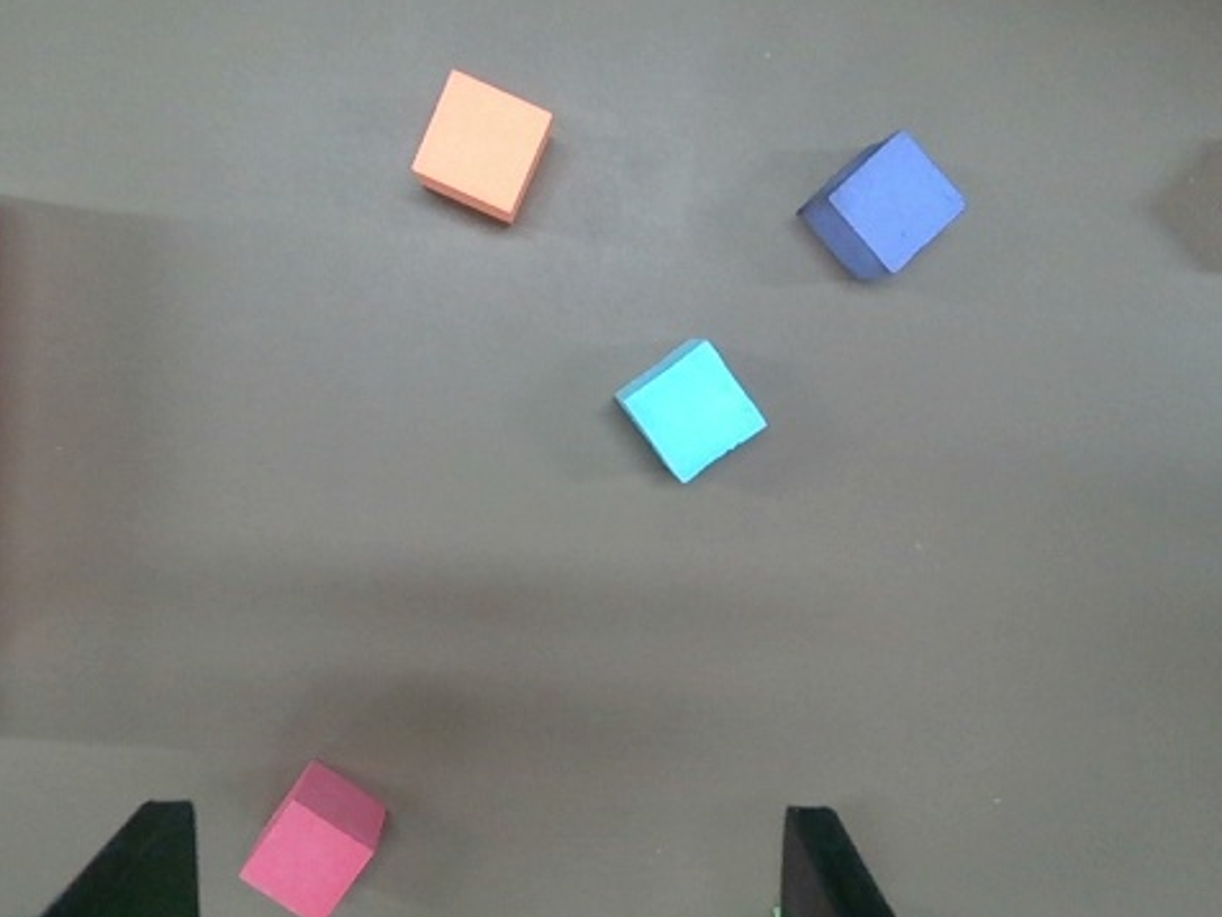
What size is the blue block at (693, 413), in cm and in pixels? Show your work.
Real size ≈ 6.3 cm
Endpoints: (659, 364), (723, 454)
Size in pixels = sqrt((723 - 659)^2 + (454 - 364)^2) = 110 px
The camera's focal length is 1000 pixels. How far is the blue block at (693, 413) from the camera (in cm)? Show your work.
Depth = focal length * real size / size in pixels = 1000 * 6.3 / 110 = 57.3 cm
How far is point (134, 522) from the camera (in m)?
0.62
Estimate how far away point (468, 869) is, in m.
0.66
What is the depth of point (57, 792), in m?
0.64
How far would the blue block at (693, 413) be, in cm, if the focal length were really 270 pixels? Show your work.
Depth = focal length * real size / size in pixels = 270 * 6.3 / 110 = 15.5 cm
